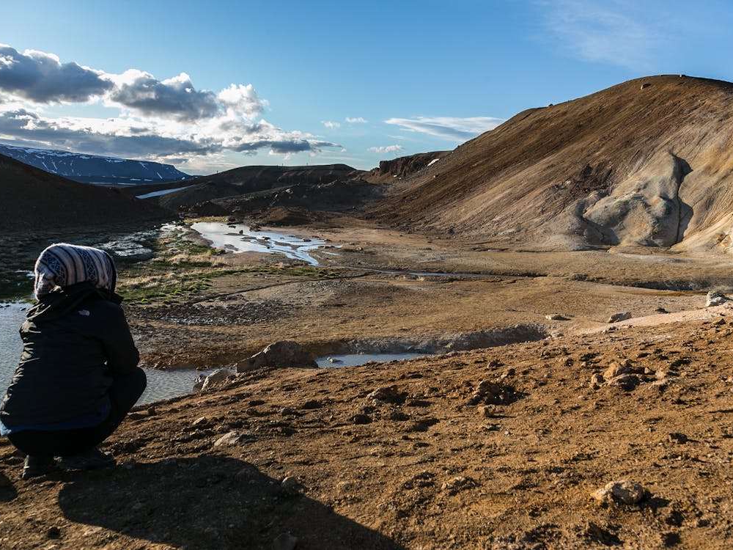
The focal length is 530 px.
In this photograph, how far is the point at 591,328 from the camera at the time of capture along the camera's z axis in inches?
534

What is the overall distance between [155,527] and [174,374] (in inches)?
322

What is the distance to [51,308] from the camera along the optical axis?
4049 mm

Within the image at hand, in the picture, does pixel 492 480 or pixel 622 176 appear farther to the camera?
pixel 622 176

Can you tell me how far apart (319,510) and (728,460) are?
2803 millimetres

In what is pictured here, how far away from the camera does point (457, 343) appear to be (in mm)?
13329

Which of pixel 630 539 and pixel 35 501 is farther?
pixel 35 501

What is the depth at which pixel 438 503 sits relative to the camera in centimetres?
357

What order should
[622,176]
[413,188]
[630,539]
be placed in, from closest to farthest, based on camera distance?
[630,539]
[622,176]
[413,188]

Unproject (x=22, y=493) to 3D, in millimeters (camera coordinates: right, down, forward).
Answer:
(-2614, 1662, 4061)

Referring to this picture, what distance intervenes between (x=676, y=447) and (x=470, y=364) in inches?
181

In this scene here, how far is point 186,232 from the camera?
4621cm

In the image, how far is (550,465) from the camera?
3.99 metres

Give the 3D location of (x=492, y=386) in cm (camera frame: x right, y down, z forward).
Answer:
(151, 132, 637)

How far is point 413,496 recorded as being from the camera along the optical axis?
12.1 feet

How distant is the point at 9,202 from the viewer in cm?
4479

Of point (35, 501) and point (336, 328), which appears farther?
point (336, 328)

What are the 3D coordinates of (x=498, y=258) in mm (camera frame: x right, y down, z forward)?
(8236, -1026, 33286)

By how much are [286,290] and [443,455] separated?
54.2 feet

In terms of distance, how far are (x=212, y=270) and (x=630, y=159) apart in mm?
35675

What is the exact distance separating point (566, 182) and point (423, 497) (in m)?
46.4

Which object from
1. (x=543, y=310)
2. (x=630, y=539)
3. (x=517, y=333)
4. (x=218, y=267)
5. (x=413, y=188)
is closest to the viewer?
(x=630, y=539)

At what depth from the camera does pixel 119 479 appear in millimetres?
4218
